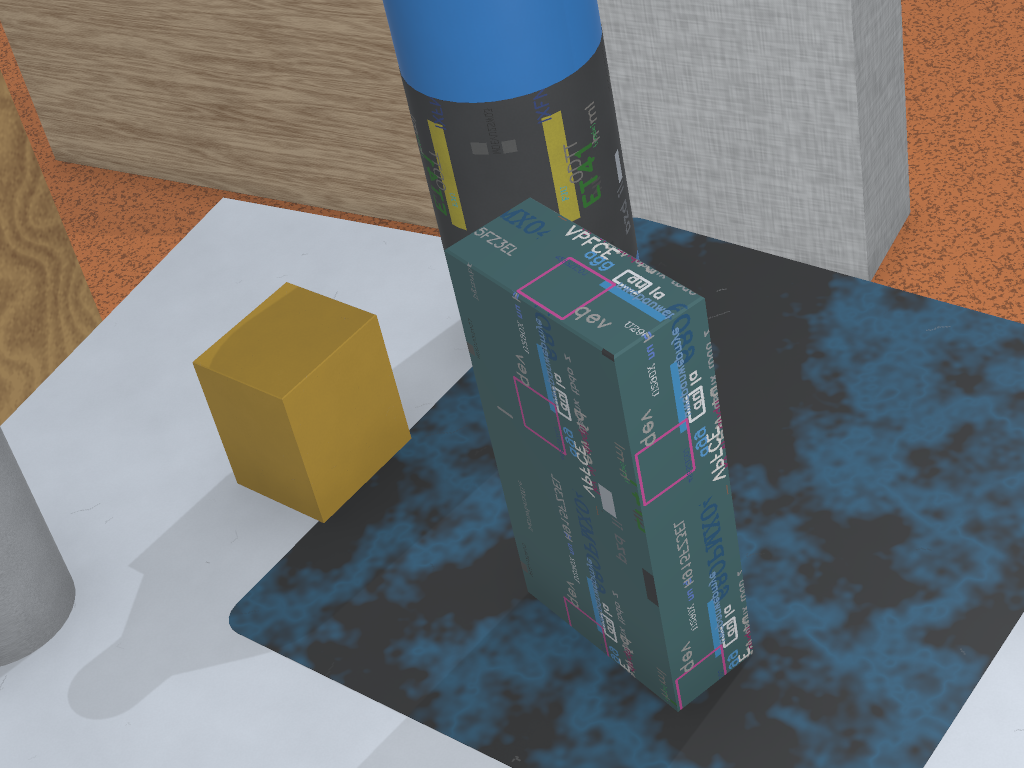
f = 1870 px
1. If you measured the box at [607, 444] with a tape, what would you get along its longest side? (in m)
approximately 0.194 m
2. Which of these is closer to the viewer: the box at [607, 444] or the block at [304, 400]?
the box
